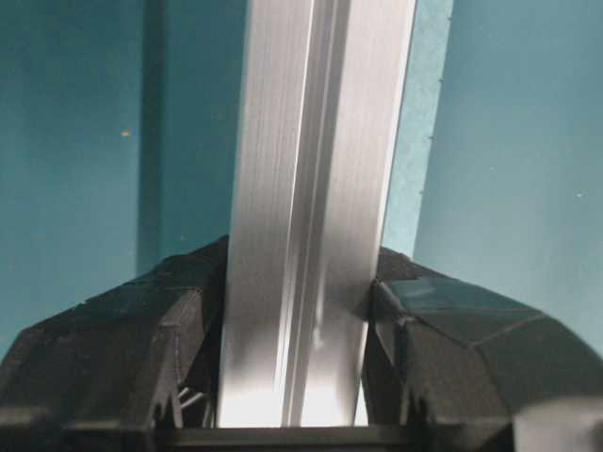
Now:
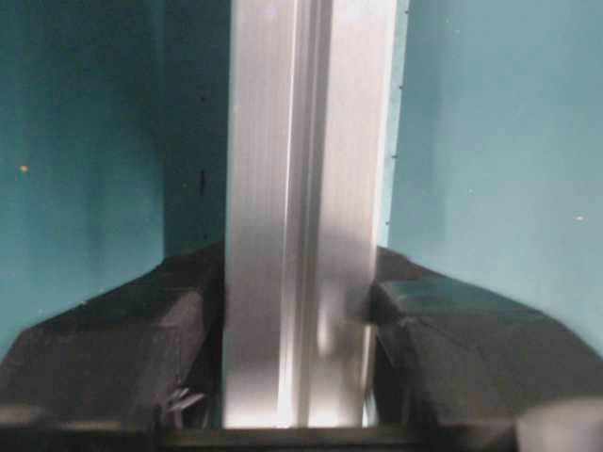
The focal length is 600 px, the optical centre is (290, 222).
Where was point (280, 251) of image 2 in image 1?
moved
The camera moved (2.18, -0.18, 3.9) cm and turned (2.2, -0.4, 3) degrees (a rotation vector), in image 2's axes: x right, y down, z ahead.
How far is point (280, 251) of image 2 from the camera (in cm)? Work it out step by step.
Match in image 1: it moved, so can't triangulate
Depth: about 11.6 cm
